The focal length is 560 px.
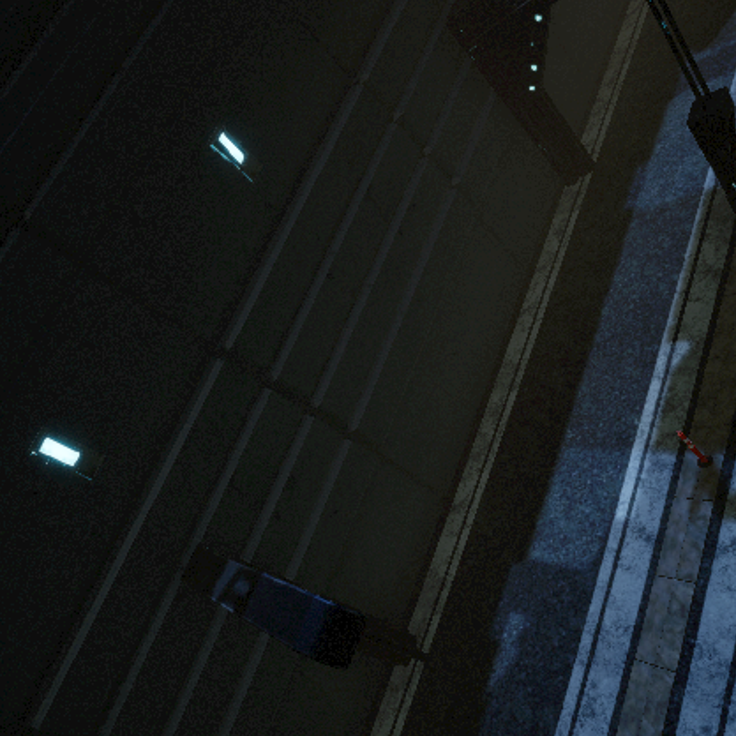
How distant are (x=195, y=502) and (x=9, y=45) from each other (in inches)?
256

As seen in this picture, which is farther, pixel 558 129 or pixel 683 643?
pixel 558 129

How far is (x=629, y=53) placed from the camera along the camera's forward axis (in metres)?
16.5

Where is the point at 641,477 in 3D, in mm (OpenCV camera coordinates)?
(4447, 1823, 9272)

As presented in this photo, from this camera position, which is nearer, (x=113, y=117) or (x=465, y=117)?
(x=113, y=117)

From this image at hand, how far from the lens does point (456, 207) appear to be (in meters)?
12.6

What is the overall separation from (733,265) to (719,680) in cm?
687

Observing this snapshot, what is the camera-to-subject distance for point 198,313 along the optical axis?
8991mm

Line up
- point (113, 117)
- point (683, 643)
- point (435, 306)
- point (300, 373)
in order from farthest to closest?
point (435, 306), point (300, 373), point (113, 117), point (683, 643)

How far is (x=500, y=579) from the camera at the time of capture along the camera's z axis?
393 inches

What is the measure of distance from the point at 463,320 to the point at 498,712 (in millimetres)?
7767

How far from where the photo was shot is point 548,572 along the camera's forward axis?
371 inches

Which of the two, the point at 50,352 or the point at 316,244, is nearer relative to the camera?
the point at 50,352

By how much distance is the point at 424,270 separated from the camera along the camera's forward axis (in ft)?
38.9

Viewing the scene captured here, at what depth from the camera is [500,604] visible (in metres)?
9.70

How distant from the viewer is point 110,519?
25.6 feet

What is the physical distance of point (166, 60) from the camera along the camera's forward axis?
8.90 meters

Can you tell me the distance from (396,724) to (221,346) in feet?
24.7

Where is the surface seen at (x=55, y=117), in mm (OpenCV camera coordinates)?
(-4188, -3298, 7833)

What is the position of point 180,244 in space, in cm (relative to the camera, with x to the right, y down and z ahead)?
(-292, -187, 894)

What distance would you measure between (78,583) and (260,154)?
24.3 feet

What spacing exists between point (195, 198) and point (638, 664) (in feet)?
31.3

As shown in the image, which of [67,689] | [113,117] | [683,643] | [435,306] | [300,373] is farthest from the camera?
[435,306]
